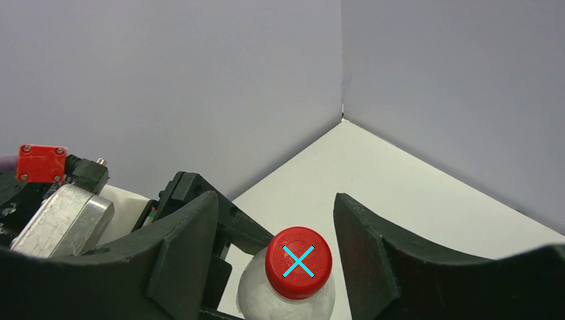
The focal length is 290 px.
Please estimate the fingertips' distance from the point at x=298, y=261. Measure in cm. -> 3.7cm
